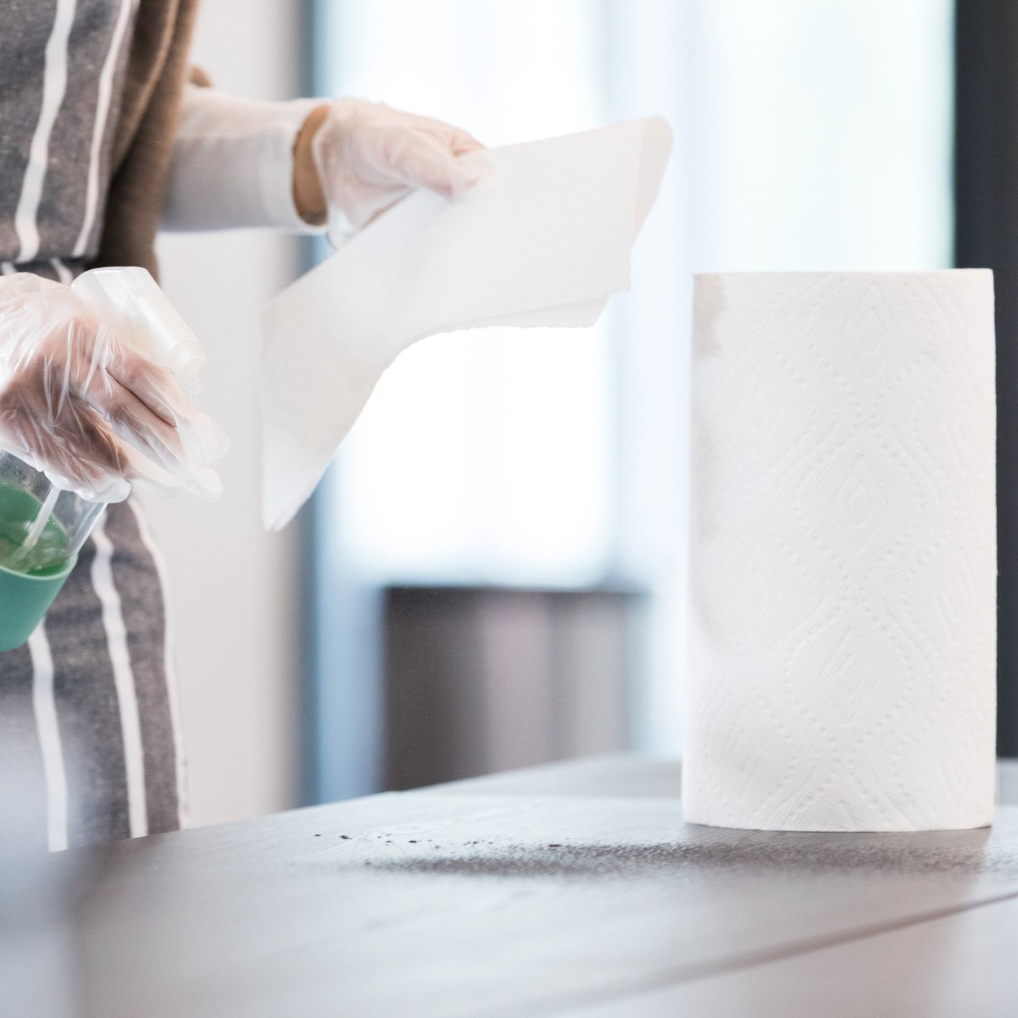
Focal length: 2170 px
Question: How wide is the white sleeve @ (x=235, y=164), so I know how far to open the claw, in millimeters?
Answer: Looks like 101 millimeters.

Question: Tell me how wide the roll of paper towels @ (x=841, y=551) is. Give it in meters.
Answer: 0.164 meters wide.

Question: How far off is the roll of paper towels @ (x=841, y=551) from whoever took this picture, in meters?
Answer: The depth is 1.157 meters.

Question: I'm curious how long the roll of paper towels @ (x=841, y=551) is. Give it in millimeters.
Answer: around 297 millimeters

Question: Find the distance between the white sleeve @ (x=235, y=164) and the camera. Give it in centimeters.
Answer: The camera is 155.7 centimeters from the white sleeve @ (x=235, y=164).

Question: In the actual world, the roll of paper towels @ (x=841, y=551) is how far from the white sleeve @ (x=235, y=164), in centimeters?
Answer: ~60.9 centimeters

